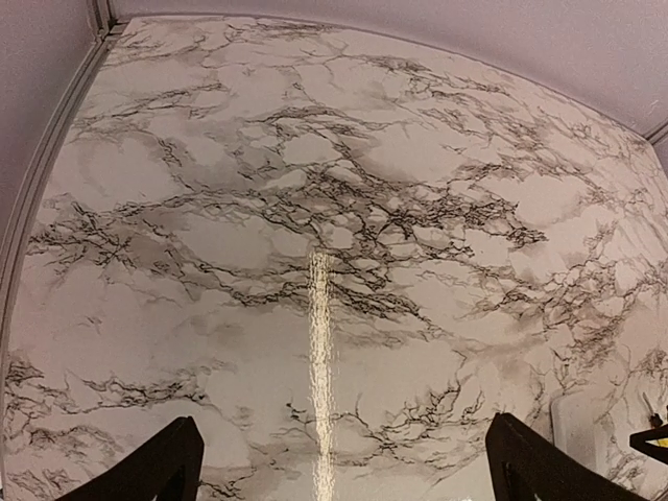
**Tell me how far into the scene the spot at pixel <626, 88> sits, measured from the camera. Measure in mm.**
515 mm

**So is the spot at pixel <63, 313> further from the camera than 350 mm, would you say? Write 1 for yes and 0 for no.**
0

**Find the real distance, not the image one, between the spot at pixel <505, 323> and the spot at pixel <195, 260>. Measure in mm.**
289 mm

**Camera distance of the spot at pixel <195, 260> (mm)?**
270 mm

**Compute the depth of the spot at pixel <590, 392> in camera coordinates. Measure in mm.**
310 mm

